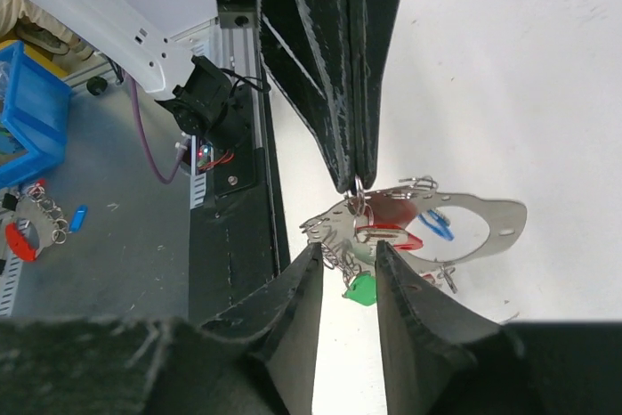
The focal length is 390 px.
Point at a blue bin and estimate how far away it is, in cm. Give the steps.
Position in the image: (33, 117)
Endpoints: (22, 43), (22, 182)
Size in pixels = 182 - 43 = 139 px
Real size ≈ 26.7 cm
Depth = focal length × real size / size in pixels = 390 × 26.7 / 139 = 74.9 cm
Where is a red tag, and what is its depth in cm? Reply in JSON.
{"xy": [374, 232], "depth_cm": 17.0}
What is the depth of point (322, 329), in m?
0.45
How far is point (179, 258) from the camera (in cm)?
55.0
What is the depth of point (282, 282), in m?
0.10
